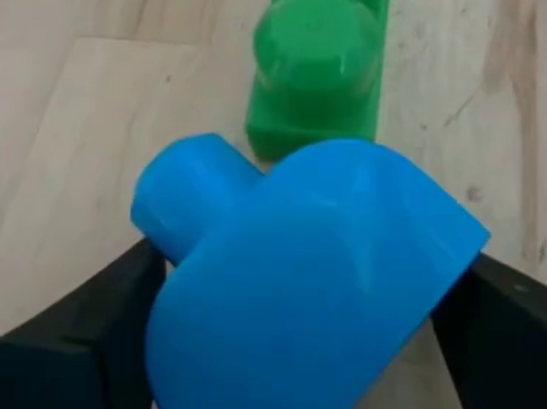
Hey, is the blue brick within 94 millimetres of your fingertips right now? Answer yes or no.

yes

